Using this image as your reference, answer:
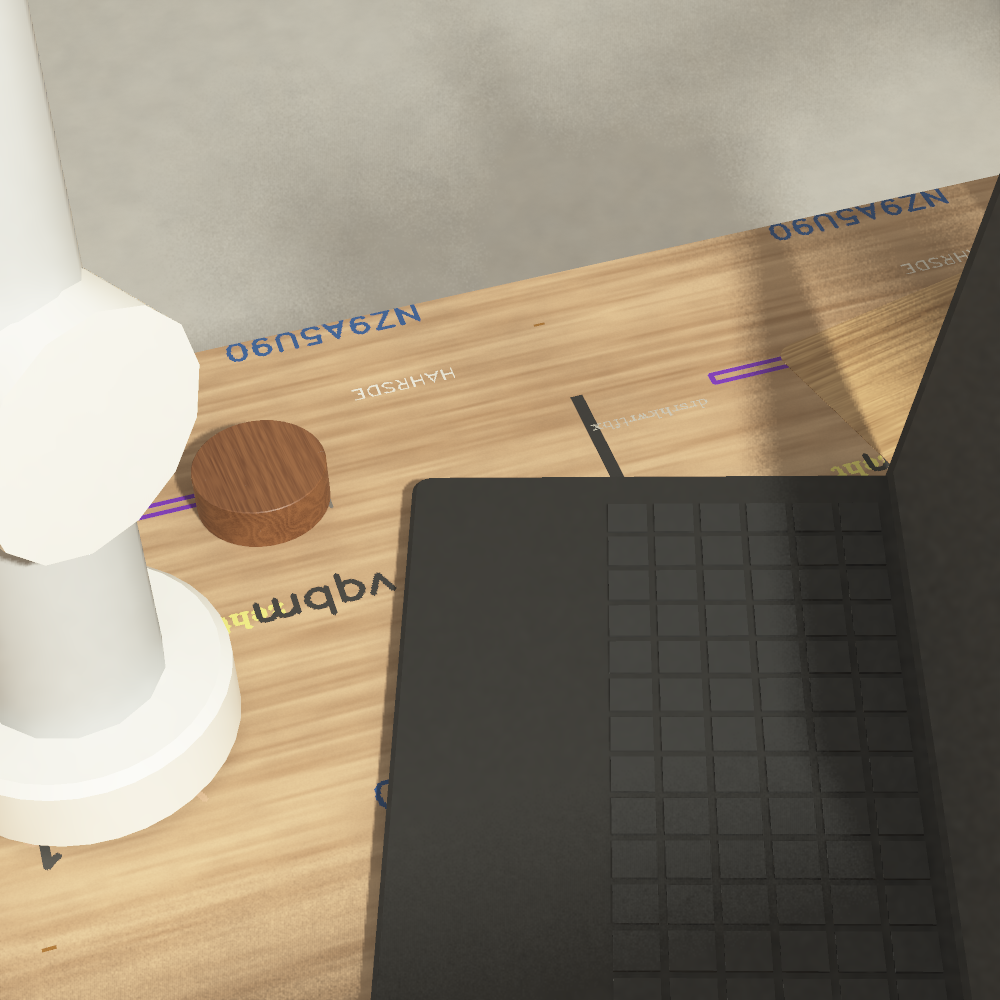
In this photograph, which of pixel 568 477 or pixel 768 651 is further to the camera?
pixel 568 477

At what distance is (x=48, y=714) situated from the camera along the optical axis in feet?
2.51

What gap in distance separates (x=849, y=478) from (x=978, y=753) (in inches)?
7.52

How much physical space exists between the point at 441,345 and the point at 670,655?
0.22 meters

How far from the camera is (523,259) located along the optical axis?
7.534ft

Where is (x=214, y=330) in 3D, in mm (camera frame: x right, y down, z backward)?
(-298, -177, -2229)

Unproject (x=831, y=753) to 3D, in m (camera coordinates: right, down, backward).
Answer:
(0.122, 0.094, -0.787)

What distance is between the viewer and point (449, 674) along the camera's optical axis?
82.1 centimetres

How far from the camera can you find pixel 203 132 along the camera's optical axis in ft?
8.16

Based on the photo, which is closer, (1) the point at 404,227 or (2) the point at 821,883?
(2) the point at 821,883

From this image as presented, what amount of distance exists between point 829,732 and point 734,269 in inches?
11.56

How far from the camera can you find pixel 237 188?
7.895ft

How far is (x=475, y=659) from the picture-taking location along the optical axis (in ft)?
2.71

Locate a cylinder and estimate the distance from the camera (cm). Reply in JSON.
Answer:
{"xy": [261, 483], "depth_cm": 88.8}

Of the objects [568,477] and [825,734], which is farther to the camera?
[568,477]

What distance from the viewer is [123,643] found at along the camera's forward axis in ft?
2.49

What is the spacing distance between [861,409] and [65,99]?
180.0cm

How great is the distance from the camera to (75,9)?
2.69 meters
